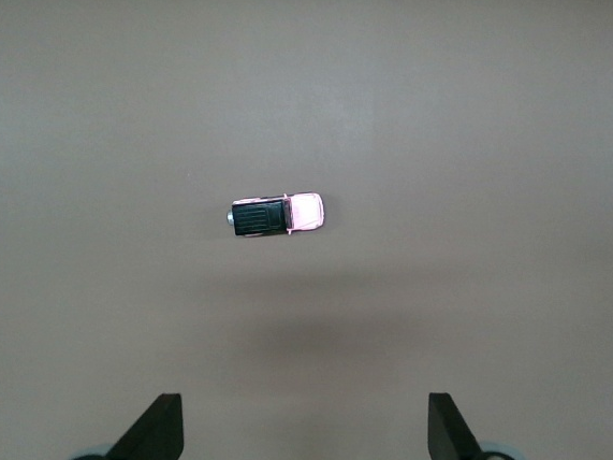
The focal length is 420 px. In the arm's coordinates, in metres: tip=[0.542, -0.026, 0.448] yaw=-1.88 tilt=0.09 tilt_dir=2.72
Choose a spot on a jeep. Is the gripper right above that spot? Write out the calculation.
Jeep: at (278, 215)
Going straight down, the gripper lands at: (328, 228)
Offset right in the picture: about -0.067 m
Offset up in the picture: about 0.026 m
Picture right, in the arm's axes = (cos(yaw), sin(yaw)) = (cos(-1.88), sin(-1.88)) = (-0.304, -0.953)
Picture up, in the arm's axes = (-sin(yaw), cos(yaw)) = (0.953, -0.304)
Move = offset right * picture right + offset up * picture up = -0.067 * (-0.304, -0.953) + 0.026 * (0.953, -0.304) = (0.045, 0.056) m
New position = tip + move = (0.542, -0.026) + (0.045, 0.056) = (0.587, 0.030) m
Length of the move = sqrt(0.045^2 + 0.056^2) = 0.072 m
Lined up (within 0.02 m)? 0.072 >= 0.02, so no
